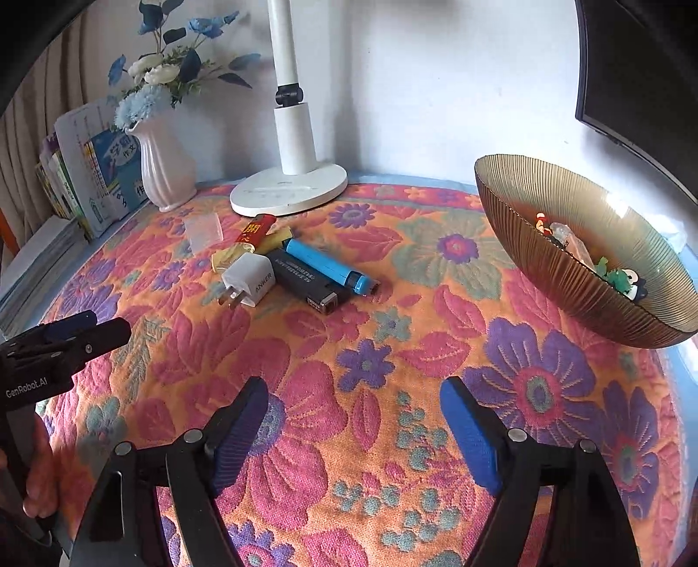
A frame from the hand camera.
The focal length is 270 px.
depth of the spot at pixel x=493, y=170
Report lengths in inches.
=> 8.8 in
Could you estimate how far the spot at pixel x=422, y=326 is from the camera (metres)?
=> 0.169 m
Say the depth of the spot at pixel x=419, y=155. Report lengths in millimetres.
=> 349 mm
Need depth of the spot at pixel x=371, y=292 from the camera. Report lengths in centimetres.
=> 19.2 cm
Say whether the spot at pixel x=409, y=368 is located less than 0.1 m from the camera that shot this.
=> no
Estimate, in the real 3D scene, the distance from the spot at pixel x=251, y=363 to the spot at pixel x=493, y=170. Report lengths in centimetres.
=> 28.1 cm
